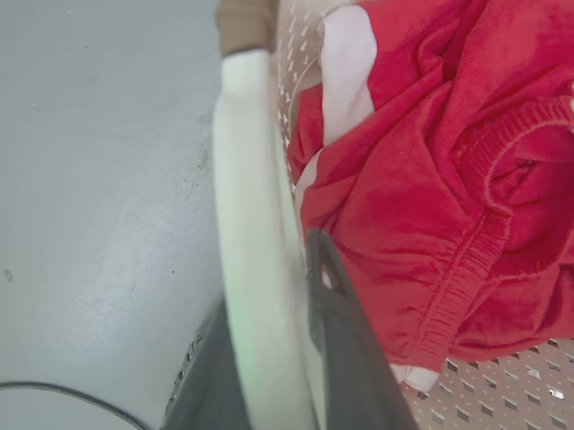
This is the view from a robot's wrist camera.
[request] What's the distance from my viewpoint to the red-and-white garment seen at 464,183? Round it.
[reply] 20cm.
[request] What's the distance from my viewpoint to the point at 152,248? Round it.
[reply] 39cm.
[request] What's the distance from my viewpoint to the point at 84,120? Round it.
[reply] 36cm.
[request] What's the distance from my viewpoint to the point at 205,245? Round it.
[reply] 40cm.
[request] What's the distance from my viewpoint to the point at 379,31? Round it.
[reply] 20cm.
